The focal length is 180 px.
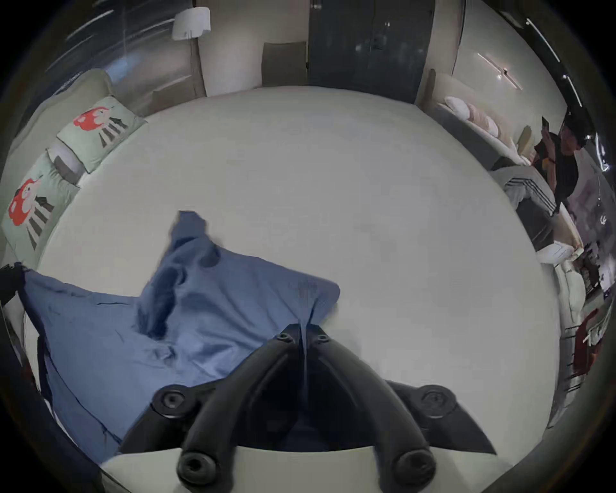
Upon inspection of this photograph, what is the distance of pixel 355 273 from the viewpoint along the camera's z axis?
169 mm

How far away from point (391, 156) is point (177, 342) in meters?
0.410

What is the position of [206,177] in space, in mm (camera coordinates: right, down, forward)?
(-158, -109, 242)

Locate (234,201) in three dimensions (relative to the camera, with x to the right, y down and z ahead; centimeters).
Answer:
(-9.2, -5.8, 21.4)

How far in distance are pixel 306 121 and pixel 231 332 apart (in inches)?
17.43

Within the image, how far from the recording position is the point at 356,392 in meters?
0.054

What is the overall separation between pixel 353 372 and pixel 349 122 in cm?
49.4

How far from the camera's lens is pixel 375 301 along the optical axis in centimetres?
15.5

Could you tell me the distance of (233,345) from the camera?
0.386 feet

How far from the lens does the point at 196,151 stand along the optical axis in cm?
29.3

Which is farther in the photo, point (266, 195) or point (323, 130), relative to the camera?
point (323, 130)

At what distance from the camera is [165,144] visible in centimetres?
33.8

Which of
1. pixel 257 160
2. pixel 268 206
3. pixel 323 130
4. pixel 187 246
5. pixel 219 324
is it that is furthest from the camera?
pixel 323 130

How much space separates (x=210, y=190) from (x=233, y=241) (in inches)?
4.14

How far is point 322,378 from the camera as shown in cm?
7.1

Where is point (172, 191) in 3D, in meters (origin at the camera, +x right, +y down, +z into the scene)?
(-0.214, -0.088, 0.227)

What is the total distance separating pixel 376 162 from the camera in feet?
0.911

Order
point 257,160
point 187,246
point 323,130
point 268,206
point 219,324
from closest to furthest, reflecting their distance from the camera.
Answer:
point 219,324 < point 187,246 < point 268,206 < point 257,160 < point 323,130

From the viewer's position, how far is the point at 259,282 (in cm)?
14.4

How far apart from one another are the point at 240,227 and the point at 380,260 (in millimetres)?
154

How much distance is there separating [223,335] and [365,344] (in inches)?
4.54

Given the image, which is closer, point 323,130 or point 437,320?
point 437,320
